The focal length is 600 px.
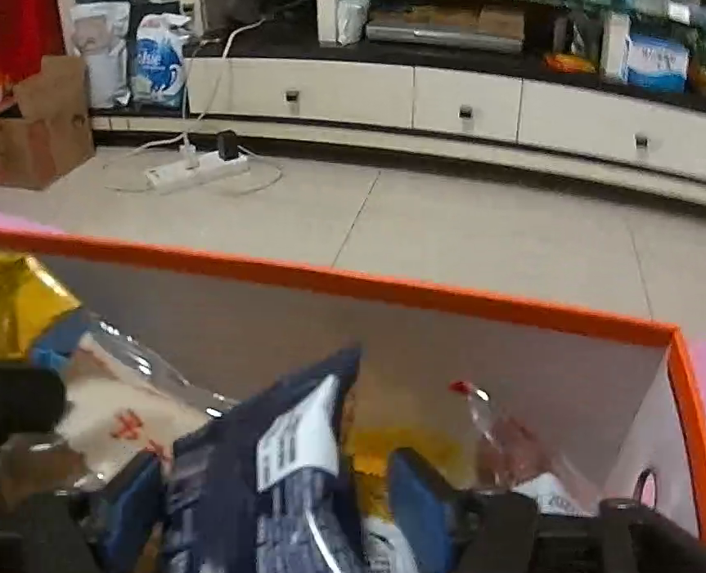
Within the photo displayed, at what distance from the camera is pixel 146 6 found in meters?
1.467

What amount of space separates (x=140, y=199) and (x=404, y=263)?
63.3 centimetres

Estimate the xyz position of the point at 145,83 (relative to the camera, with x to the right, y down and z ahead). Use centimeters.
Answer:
(-53.4, -54.2, 148.2)

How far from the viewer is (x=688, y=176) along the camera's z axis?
1.238m

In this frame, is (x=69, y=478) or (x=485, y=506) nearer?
(x=485, y=506)

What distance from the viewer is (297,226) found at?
48.55 inches

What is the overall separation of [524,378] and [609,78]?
1260mm

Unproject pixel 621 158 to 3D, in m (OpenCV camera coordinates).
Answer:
(0.611, -0.290, 1.270)

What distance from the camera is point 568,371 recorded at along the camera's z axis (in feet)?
0.599

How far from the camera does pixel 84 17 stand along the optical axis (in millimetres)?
1429

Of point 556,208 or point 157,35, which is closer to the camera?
point 556,208

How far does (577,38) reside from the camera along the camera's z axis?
1.279 metres

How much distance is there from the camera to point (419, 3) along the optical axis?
1.356m

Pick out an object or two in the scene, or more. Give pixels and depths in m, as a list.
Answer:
- box (346, 276): 0.187 m
- dark blue packet (256, 558): 0.107 m

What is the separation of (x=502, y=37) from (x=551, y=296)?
2.002 ft

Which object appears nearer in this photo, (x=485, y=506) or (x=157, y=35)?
(x=485, y=506)

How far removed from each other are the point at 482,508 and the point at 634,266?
1187mm

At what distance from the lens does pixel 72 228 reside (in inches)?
48.88
